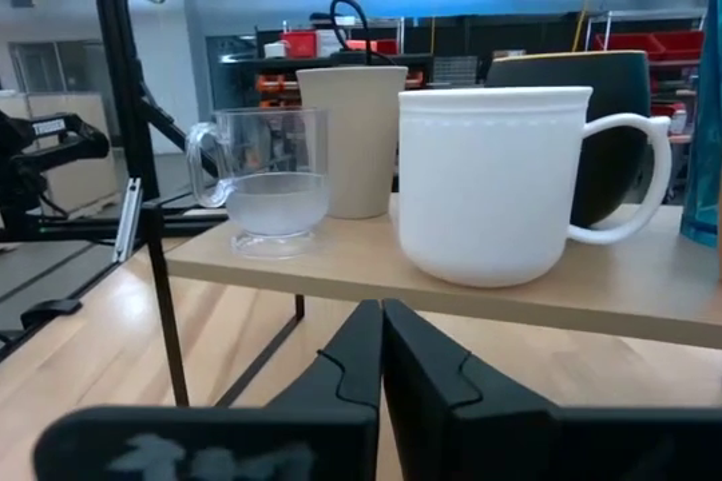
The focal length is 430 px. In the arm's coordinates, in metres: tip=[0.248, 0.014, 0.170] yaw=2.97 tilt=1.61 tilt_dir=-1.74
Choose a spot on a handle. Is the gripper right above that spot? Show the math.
Handle: pixel (210, 199)
Going straight down, the gripper lands: below the picture
Error right in the picture ≈ -0.080 m
Error up in the picture ≈ 0.135 m
Picture right, in the arm's axes = (cos(yaw), sin(yaw)) = (cos(2.97), sin(2.97)) = (-0.985, 0.171)
Picture up, in the arm's axes = (-sin(yaw), cos(yaw)) = (-0.171, -0.985)
Move = error right · picture right + error up · picture up = -0.080 · (-0.985, 0.171) + 0.135 · (-0.171, -0.985) = (0.056, -0.147) m
Goal = tip + move = (0.248, 0.014) + (0.056, -0.147) = (0.304, -0.133) m
Length of the move = √(0.056² + (-0.147)²) = 0.157 m
Lined up (within 0.02 m)? 0.157 ≥ 0.02, so no
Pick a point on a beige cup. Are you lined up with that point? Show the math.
Beige cup: pixel (350, 91)
Going straight down, the gripper lands: below the picture
Error right in the picture ≈ 0.001 m
Error up in the picture ≈ 0.206 m
Picture right, in the arm's axes = (cos(yaw), sin(yaw)) = (cos(2.97), sin(2.97)) = (-0.985, 0.171)
Picture up, in the arm's axes = (-sin(yaw), cos(yaw)) = (-0.171, -0.985)
Move = error right · picture right + error up · picture up = 0.001 · (-0.985, 0.171) + 0.206 · (-0.171, -0.985) = (-0.036, -0.203) m
Goal = tip + move = (0.248, 0.014) + (-0.036, -0.203) = (0.212, -0.189) m
Length of the move = √((-0.036)² + (-0.203)²) = 0.206 m
Lined up (within 0.02 m)? 0.206 ≥ 0.02, so no
